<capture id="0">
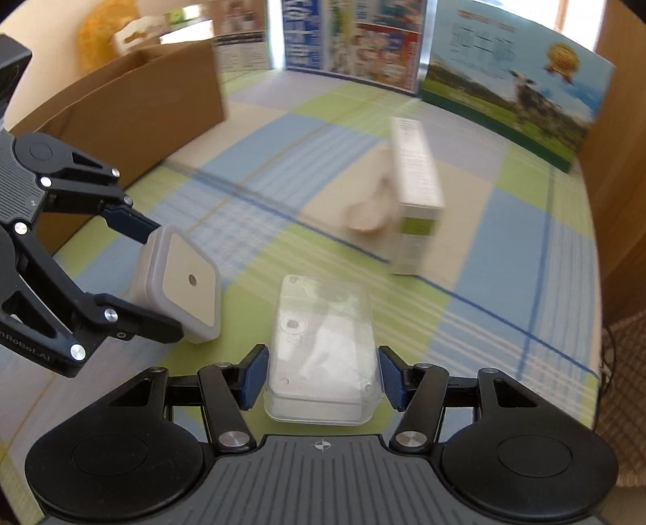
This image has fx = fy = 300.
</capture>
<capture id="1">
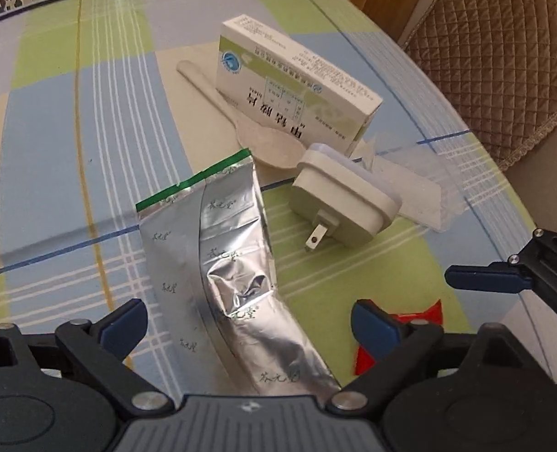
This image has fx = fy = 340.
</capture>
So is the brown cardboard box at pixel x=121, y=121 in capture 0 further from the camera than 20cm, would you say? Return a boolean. True
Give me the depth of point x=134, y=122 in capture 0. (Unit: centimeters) Around 26.0cm
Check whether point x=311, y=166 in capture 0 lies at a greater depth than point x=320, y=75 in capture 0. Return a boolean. False
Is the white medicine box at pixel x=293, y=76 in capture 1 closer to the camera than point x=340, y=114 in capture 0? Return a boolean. True
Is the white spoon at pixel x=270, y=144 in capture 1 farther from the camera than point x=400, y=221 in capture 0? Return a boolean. True
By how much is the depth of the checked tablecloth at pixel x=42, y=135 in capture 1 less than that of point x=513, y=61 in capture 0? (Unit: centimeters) 6.1cm
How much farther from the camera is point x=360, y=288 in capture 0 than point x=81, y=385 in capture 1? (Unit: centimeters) 10.7cm
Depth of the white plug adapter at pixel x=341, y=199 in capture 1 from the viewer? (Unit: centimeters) Around 18.2cm
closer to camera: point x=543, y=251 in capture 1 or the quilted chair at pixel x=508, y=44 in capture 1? Point x=543, y=251 in capture 1
